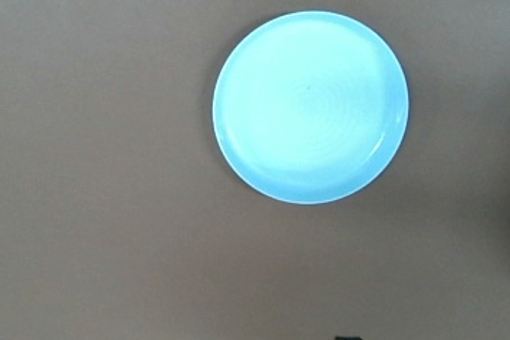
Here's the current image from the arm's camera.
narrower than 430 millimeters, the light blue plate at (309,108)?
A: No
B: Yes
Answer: B
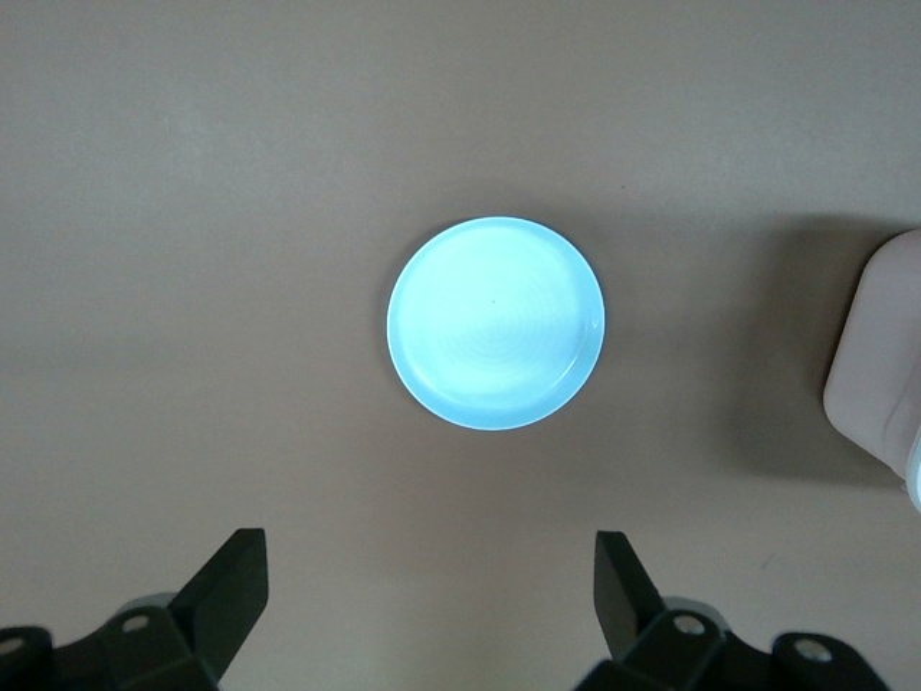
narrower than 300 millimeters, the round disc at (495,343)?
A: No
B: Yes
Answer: B
